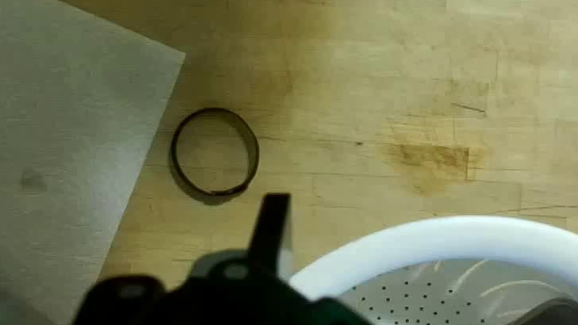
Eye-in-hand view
For the log: distance between the surface at x=221, y=26 and the cutlery near x=548, y=320, in m? Tell me briefly.
Close to 0.279 m.

How far from the camera would you say the cutlery near x=548, y=320 is, in m? Answer in a sentence.
The depth is 0.327 m.

How much distance separates the camera from the surface at x=140, y=232, in m? Tell me briefly.
0.418 m, roughly.

Estimate depth: the surface at x=221, y=26. Answer in m. Tell me briefly.
0.402 m from the camera.

